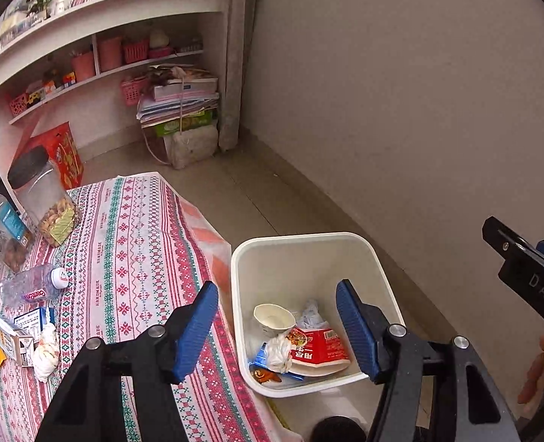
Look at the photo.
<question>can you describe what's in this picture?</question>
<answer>a black gripper is held over a room with a patterned cloth-covered surface holding assorted items, a white tub with some trash in it on the floor, and shelves in the back corner.</answer>
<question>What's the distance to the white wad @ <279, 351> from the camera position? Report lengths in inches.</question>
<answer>15.3 inches</answer>
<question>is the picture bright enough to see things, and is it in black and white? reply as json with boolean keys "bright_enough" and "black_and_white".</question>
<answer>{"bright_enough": true, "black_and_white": false}</answer>
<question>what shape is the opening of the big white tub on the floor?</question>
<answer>a rectangle with rounded corners</answer>
